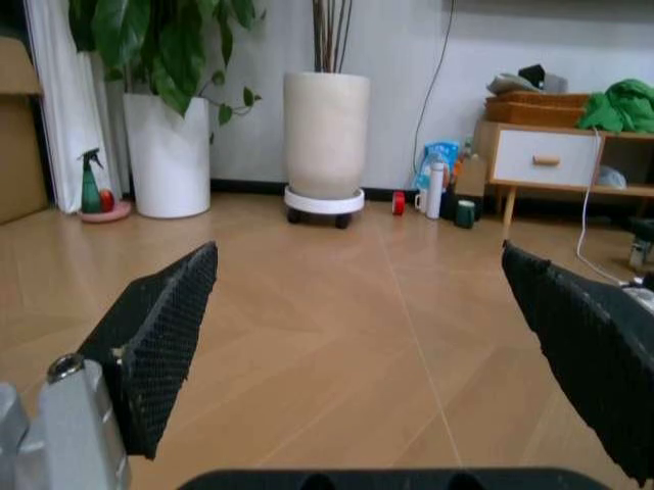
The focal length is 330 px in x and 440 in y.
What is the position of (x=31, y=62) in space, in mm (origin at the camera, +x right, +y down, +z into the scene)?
(-1255, -590, 1386)

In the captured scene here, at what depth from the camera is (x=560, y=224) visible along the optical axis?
1.772m

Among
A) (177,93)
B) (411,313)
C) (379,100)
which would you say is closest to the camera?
(411,313)

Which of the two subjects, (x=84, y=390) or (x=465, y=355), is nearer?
(x=84, y=390)

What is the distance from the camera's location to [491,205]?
1.939 meters

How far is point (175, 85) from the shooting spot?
4.356 feet

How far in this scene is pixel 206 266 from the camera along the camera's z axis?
0.109m

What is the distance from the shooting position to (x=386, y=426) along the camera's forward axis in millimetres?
607

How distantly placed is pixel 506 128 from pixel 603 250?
1.945ft

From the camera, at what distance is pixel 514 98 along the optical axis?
5.133 feet

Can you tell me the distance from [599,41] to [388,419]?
2088 mm

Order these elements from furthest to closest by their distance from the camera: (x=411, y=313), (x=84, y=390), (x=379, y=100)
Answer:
(x=379, y=100), (x=411, y=313), (x=84, y=390)

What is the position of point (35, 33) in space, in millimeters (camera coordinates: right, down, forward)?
(-1202, -665, 1347)

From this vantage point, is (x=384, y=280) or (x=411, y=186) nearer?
(x=384, y=280)

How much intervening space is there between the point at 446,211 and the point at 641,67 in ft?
4.107

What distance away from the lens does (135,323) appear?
7.6cm

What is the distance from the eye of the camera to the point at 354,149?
1.448 metres

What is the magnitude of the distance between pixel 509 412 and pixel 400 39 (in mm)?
1591

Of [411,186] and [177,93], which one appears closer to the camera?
[177,93]

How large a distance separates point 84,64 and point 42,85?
18.5 centimetres

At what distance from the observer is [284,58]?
1.826 metres

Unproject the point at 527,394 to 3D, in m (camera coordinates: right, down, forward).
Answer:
(0.431, 0.236, 0.690)

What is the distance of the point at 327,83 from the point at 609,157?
1695 millimetres
